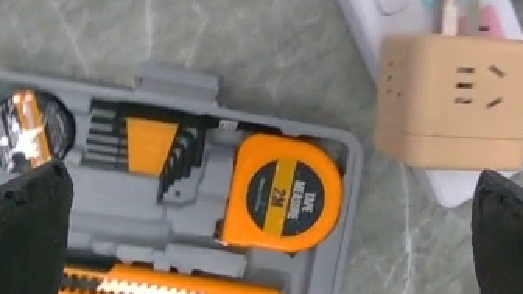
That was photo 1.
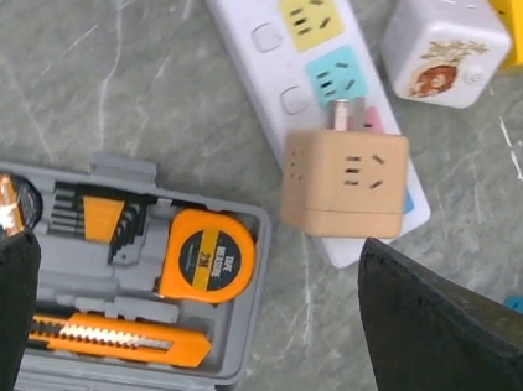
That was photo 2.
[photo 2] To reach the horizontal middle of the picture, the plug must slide left.
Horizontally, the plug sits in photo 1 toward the right.
